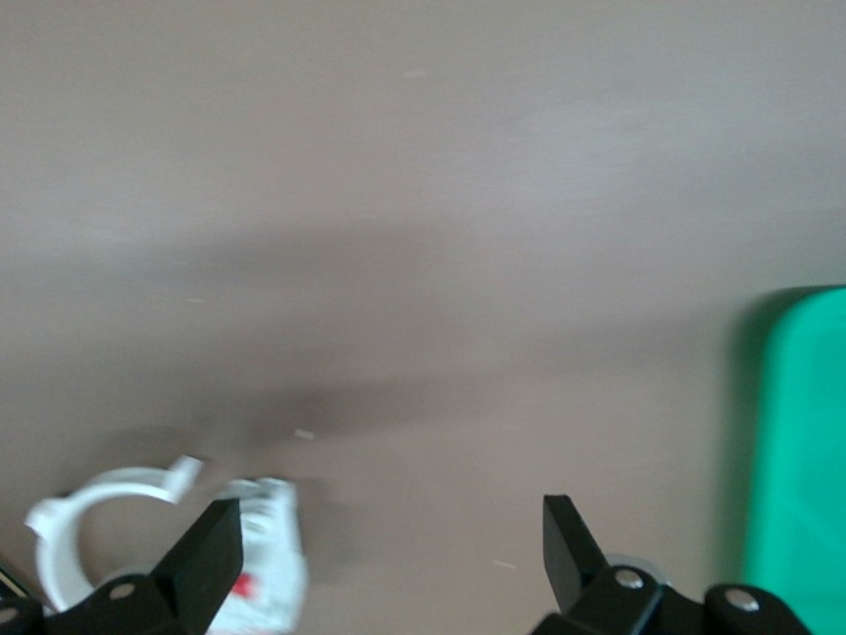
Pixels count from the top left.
The sideways correction needed to align the end effector with the green tray at <797, 512> is 25.4 cm right.
Seen from the hand camera, aiming at the green tray at <797, 512> calls for a shift down.
The estimated depth of the green tray at <797, 512> from the camera is 32.9 cm.
